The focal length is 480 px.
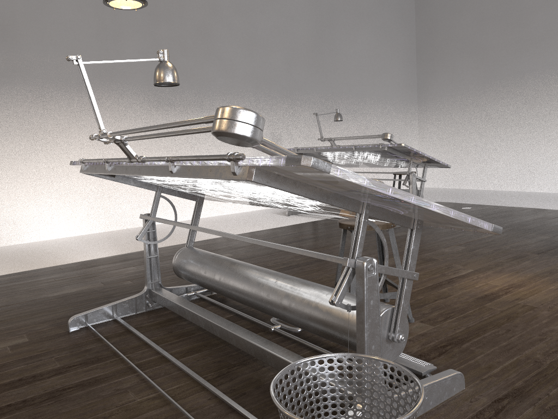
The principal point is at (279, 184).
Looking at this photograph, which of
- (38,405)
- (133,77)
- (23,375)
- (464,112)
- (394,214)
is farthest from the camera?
(464,112)

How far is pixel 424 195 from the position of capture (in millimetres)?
8227

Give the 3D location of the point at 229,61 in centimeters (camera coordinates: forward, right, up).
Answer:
(698, -71, 177)

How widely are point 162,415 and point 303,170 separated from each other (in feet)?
3.69

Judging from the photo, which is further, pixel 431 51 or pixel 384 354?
pixel 431 51

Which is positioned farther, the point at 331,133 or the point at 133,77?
the point at 331,133

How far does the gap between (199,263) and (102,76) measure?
161 inches

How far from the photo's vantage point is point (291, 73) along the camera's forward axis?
7.68 meters

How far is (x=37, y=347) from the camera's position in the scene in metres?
2.40

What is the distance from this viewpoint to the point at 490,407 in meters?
1.67

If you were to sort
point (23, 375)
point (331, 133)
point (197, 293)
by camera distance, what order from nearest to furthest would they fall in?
point (23, 375)
point (197, 293)
point (331, 133)

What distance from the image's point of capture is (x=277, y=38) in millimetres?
7494

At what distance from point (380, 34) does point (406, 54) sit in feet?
2.66

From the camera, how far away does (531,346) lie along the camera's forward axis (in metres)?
2.14

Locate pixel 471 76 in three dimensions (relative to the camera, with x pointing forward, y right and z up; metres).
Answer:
(8.67, 3.46, 1.94)

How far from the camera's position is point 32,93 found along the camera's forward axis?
544 cm

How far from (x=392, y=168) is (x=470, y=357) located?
738 centimetres

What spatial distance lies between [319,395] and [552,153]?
7.76m

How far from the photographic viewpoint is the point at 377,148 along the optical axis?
5.33 metres

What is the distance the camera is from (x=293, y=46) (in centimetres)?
769

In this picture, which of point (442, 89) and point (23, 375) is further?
point (442, 89)

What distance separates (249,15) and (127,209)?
336 centimetres

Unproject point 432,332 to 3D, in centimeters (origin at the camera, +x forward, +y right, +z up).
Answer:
(235, 75, -72)
